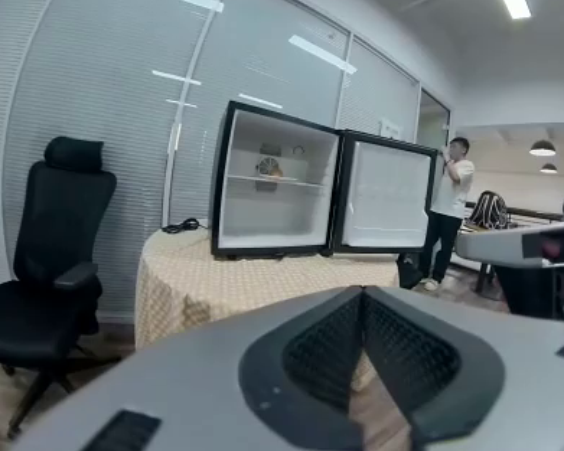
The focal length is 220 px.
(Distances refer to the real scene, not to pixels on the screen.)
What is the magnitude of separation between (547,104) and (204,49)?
12.168 ft

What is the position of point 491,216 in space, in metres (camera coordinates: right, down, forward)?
(1.981, 0.008, 1.484)

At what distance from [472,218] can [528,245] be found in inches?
95.77

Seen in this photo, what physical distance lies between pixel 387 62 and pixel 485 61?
1982mm

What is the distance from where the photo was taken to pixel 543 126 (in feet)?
4.03

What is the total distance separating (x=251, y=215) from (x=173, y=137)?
0.75 m

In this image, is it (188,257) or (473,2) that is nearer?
(188,257)

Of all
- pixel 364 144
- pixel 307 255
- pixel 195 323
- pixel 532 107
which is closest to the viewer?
pixel 195 323

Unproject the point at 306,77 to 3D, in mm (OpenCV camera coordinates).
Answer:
(122, -1087, 1386)

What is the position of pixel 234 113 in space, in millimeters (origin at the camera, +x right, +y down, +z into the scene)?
(-157, -325, 615)

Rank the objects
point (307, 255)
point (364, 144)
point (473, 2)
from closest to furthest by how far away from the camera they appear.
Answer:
1. point (364, 144)
2. point (307, 255)
3. point (473, 2)

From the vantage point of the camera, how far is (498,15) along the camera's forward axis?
99.7 cm

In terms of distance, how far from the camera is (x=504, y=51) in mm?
1345

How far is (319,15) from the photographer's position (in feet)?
4.12

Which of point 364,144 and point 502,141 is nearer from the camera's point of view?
point 364,144

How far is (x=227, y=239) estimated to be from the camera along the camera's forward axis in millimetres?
760

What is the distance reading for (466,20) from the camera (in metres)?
1.37

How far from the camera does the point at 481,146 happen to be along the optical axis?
99.01 inches

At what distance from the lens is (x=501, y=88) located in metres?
1.56

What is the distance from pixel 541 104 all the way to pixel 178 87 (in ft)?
12.51

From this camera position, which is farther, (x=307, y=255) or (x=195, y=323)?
(x=307, y=255)

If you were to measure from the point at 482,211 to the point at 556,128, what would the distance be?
1.72m

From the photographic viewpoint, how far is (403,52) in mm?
1613
